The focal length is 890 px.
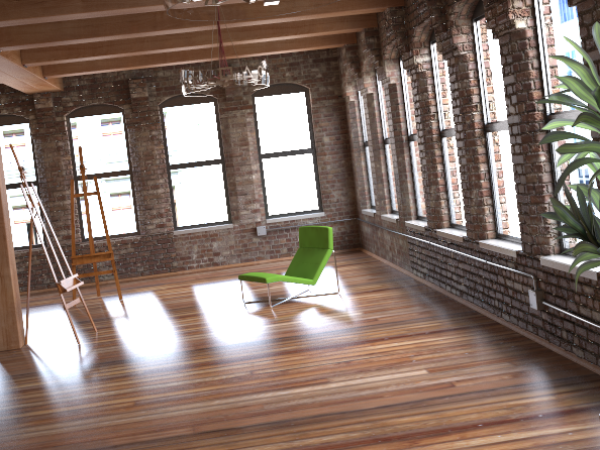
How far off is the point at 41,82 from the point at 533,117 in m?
7.84

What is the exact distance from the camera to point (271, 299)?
10.6 metres

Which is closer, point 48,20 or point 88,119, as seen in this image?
point 48,20

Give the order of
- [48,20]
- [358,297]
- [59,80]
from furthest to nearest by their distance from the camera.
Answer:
[59,80]
[358,297]
[48,20]

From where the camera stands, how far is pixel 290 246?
14464mm

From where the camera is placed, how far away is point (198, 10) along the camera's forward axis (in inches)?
157

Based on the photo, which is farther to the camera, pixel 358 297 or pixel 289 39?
pixel 289 39

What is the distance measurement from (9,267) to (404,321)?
4.10 m

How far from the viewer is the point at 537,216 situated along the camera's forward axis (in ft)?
22.2

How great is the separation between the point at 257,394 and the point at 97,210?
8444 mm

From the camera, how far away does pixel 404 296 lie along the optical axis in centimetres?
977

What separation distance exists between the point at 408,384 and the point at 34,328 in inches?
229

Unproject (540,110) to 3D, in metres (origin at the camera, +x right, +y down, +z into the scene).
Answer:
(1.79, -0.85, 6.64)

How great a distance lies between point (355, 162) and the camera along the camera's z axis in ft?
46.4

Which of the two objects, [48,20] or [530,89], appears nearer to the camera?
[530,89]

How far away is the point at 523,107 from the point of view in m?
6.72

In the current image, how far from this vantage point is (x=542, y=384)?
19.2ft

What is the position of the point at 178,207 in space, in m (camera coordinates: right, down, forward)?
(-1.96, -0.29, 14.38)

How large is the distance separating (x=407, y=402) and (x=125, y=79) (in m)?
9.47

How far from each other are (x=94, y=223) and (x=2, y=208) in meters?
5.03

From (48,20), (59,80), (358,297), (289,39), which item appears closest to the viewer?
(48,20)

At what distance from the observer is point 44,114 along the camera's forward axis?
45.2 feet

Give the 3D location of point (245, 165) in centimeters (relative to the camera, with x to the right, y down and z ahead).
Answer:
(-87, -95, 1430)
